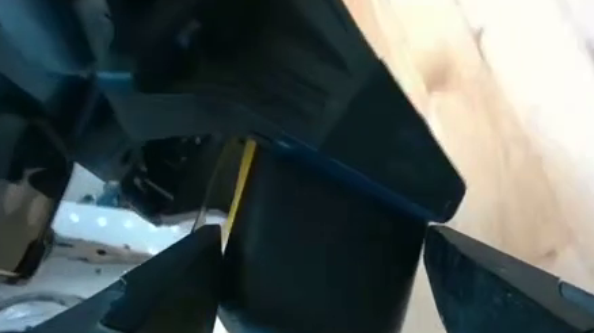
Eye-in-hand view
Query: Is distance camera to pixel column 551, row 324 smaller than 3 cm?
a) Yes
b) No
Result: b) No
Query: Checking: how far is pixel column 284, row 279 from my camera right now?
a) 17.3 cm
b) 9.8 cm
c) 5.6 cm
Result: b) 9.8 cm
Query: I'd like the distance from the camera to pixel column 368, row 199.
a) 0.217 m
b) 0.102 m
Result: b) 0.102 m
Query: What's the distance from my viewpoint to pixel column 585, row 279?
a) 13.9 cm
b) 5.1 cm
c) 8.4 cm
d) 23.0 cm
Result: d) 23.0 cm
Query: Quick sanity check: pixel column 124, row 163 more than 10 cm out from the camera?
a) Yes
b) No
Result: a) Yes
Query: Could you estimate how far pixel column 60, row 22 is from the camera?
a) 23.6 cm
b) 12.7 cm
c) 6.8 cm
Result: c) 6.8 cm
